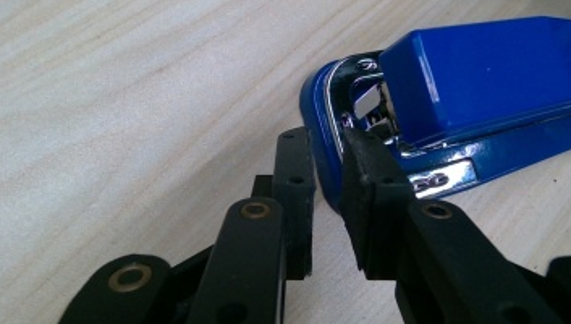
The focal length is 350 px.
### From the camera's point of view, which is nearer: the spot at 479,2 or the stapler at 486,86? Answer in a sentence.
Comparing the spot at 479,2 and the stapler at 486,86, the smaller distance from the camera belongs to the stapler at 486,86.

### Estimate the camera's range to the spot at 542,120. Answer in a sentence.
The distance from the camera to the spot at 542,120 is 123 mm.

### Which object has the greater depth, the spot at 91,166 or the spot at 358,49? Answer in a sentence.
Seen from the camera, of the spot at 91,166 and the spot at 358,49 the further one is the spot at 358,49.

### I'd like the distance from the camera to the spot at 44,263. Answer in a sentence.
In camera coordinates, the spot at 44,263 has a depth of 107 mm.

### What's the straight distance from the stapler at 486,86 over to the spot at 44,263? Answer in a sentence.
The distance separating the stapler at 486,86 and the spot at 44,263 is roughly 139 mm.

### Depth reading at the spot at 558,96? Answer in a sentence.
In camera coordinates, the spot at 558,96 has a depth of 103 mm.

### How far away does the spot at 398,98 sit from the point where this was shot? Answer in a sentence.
The distance from the camera to the spot at 398,98 is 104 mm.

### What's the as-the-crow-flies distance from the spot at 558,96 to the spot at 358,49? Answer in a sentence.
Measured in 3D, the distance from the spot at 558,96 to the spot at 358,49 is 70 mm.

